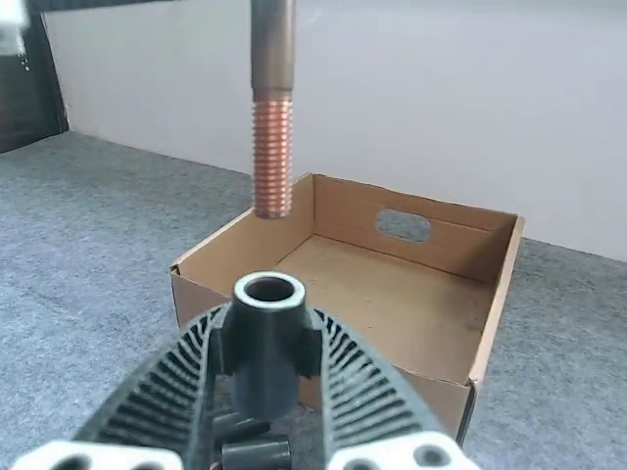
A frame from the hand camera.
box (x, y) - (411, 313)
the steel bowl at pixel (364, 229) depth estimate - steel bowl not found
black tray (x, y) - black tray not found
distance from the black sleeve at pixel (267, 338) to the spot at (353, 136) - 43.3 cm
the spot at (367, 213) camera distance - 41.5 cm
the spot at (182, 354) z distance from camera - 10.5 cm
